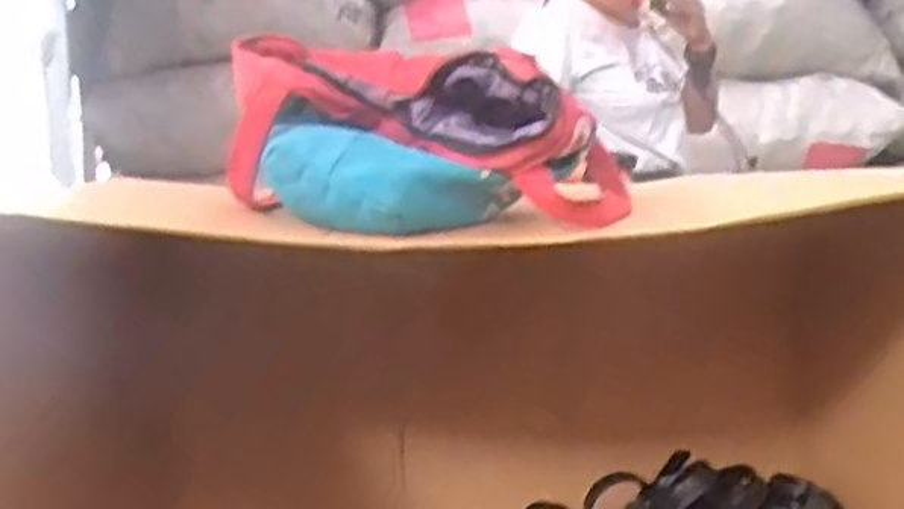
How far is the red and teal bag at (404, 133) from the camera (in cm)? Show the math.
Opposite edges: (227, 159), (626, 184)
Actual span ≈ 27.3 cm
Span in the image = √((626 - 227)² + (184 - 159)²) = 400 px
Focal length ≈ 920 px
Distance from the camera = focal length × actual span / span in the image = 920 × 27.3 / 400 = 62.8 cm
